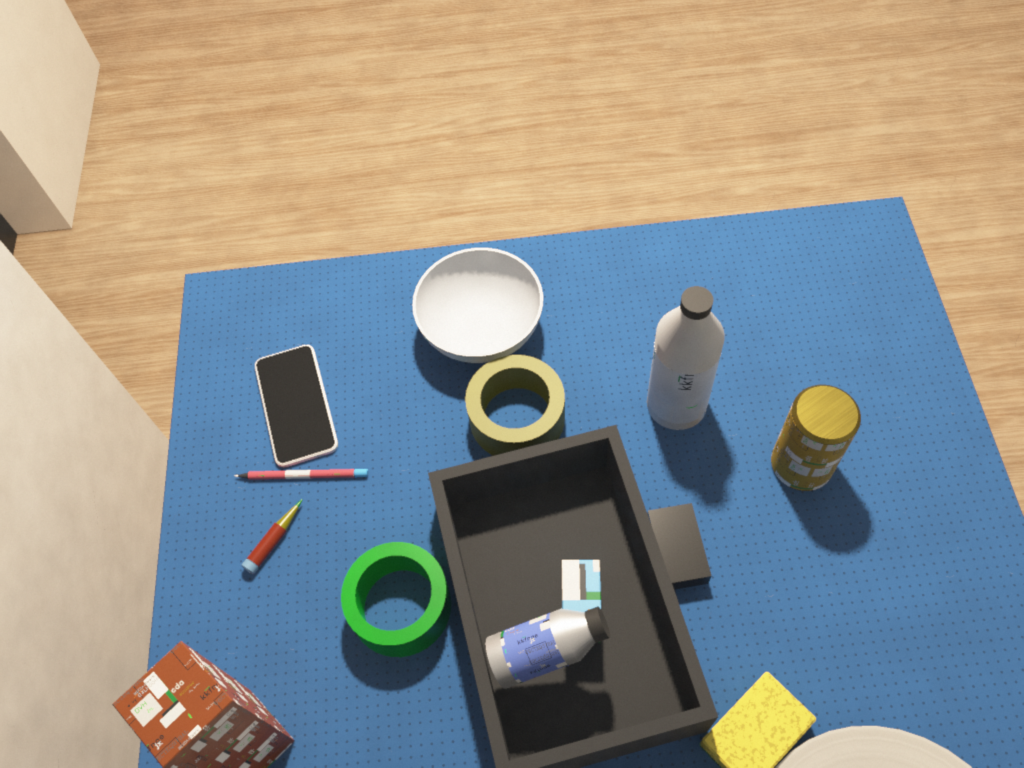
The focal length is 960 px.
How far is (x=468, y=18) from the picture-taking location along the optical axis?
7.754ft

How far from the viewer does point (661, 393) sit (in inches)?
39.84

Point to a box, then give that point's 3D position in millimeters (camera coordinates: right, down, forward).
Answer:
(200,716), at (-245, 261, 751)

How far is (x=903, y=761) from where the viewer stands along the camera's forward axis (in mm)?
873

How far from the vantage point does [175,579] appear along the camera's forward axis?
1.012 meters

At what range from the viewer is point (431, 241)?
2.030 metres

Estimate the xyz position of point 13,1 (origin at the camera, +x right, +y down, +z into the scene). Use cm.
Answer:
(-101.4, -77.8, 194.6)

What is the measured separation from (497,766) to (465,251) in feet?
1.883

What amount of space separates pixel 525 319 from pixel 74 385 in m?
0.634

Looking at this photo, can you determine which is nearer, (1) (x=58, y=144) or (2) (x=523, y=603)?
(2) (x=523, y=603)

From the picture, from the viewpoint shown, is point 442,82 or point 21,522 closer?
point 21,522

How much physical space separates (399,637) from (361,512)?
167mm

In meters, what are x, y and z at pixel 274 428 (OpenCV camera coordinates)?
(-0.269, 0.050, 1.085)

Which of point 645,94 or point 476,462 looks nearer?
point 476,462

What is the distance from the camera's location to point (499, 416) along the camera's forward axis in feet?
3.561

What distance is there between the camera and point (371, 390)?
111.2 centimetres

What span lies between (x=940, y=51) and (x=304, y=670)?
203.7cm

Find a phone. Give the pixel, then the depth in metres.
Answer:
[295,406], 1.097 metres

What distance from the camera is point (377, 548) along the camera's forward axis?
3.168 ft
